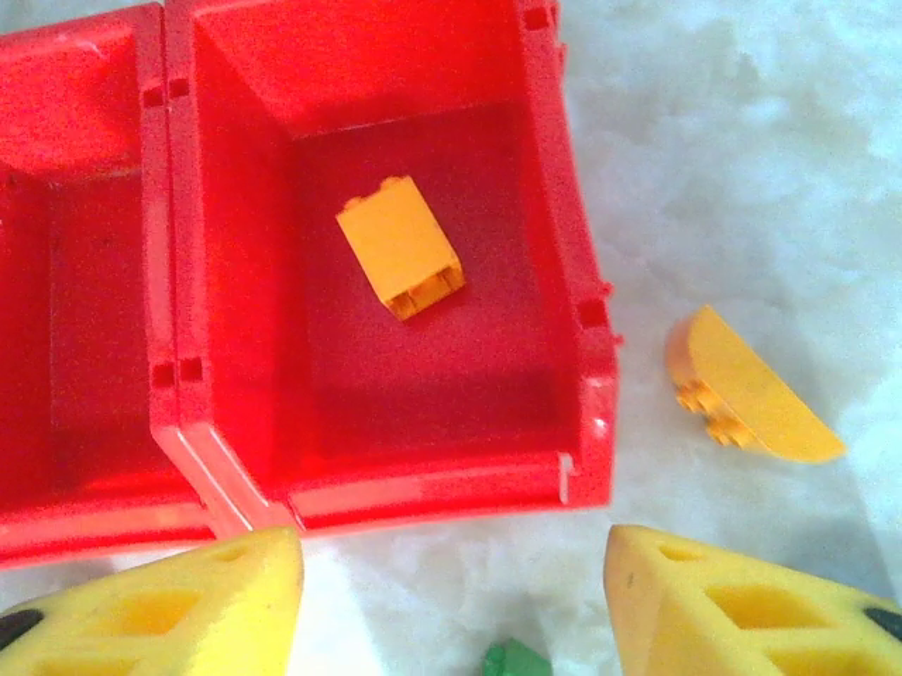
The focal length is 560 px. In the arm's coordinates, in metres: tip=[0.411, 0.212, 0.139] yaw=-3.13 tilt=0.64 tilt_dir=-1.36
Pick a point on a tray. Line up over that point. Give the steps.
Tray: pixel (589, 352)
Going straight down, the gripper lands at: (495, 499)
Error right in the image ≈ 0.028 m
Error up in the image ≈ 0.042 m
Image right, in the arm's axes = (cos(yaw), sin(yaw)) = (cos(-3.13), sin(-3.13)) = (-1.000, -0.012)
Image up, in the arm's axes = (-sin(yaw), cos(yaw)) = (0.012, -1.000)
Move = error right × image right + error up × image up = 0.028 × (-1.000, -0.012) + 0.042 × (0.012, -1.000) = (-0.027, -0.042) m
Goal = tip + move = (0.411, 0.212) + (-0.027, -0.042) = (0.384, 0.170) m
Length of the move = √((-0.027)² + (-0.042)²) = 0.050 m
Lined up already (within 0.02 m)? 0.050 ≥ 0.02, so no
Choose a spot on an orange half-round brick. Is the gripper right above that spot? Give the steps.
Orange half-round brick: pixel (747, 397)
Going straight down, the gripper lands at: (495, 499)
Error right in the image ≈ 0.083 m
Error up in the image ≈ 0.032 m
Image right, in the arm's axes = (cos(yaw), sin(yaw)) = (cos(-3.13), sin(-3.13)) = (-1.000, -0.012)
Image up, in the arm's axes = (-sin(yaw), cos(yaw)) = (0.012, -1.000)
Move = error right × image right + error up × image up = 0.083 × (-1.000, -0.012) + 0.032 × (0.012, -1.000) = (-0.083, -0.033) m
Goal = tip + move = (0.411, 0.212) + (-0.083, -0.033) = (0.328, 0.179) m
Length of the move = √((-0.083)² + (-0.033)²) = 0.089 m
Lined up (within 0.02 m)? 0.089 ≥ 0.02, so no
